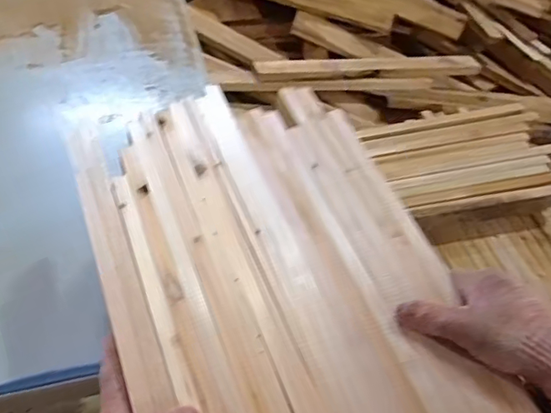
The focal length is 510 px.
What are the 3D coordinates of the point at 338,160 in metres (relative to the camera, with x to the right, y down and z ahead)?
(0.067, -0.049, 0.621)

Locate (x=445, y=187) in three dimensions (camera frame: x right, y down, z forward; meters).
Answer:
(0.266, -0.022, 0.895)

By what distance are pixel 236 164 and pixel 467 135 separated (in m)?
0.51

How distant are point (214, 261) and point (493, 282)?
0.26m

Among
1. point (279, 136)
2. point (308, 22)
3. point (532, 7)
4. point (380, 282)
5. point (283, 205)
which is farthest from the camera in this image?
point (532, 7)

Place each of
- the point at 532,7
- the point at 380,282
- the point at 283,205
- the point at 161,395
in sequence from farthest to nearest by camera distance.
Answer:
the point at 532,7, the point at 283,205, the point at 380,282, the point at 161,395

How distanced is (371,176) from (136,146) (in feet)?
0.88

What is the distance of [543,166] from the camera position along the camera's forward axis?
93.4 cm

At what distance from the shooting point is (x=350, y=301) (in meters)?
0.50

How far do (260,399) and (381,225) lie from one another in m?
0.23

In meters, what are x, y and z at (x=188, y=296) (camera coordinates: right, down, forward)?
(-0.085, 0.087, 0.473)

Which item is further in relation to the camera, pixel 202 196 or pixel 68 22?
pixel 68 22

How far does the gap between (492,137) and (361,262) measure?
520mm

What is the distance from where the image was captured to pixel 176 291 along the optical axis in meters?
0.47

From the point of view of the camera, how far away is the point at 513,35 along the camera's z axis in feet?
4.27

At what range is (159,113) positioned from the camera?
0.63 m

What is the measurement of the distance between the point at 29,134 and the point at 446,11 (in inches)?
34.77

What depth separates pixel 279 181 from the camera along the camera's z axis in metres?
0.59

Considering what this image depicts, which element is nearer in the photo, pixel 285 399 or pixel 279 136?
pixel 285 399

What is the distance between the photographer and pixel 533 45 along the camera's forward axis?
1.32m

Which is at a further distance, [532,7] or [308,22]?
[532,7]

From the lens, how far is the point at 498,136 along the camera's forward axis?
0.95 m

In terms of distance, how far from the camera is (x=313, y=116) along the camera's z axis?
0.67 metres
